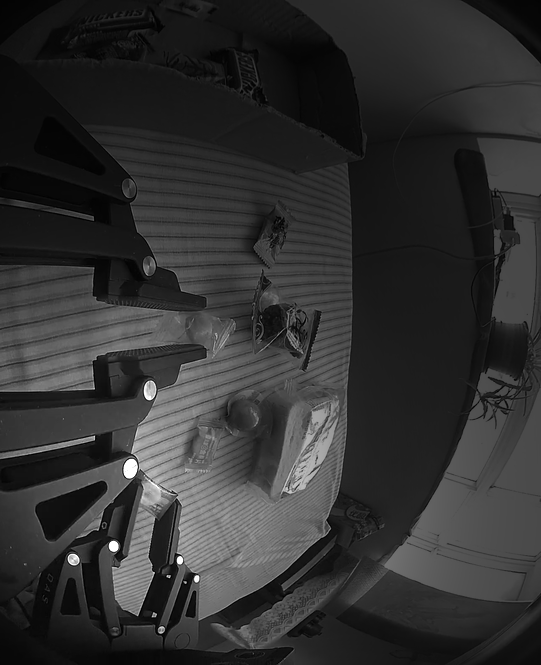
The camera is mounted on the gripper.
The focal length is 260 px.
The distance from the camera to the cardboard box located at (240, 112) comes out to 3.8 inches.
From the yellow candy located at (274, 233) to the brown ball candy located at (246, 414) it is 5.4 inches.
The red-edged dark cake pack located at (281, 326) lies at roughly 7.0 inches from the camera.
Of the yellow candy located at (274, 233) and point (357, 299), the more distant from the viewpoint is point (357, 299).
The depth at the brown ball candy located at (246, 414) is 7.3 inches.
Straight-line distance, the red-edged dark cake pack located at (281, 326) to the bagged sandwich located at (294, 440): 3.8 inches.
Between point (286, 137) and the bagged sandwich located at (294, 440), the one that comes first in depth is point (286, 137).
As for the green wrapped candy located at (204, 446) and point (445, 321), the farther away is point (445, 321).
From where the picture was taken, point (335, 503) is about 31.0 inches away.
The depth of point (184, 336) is 5.1 inches.
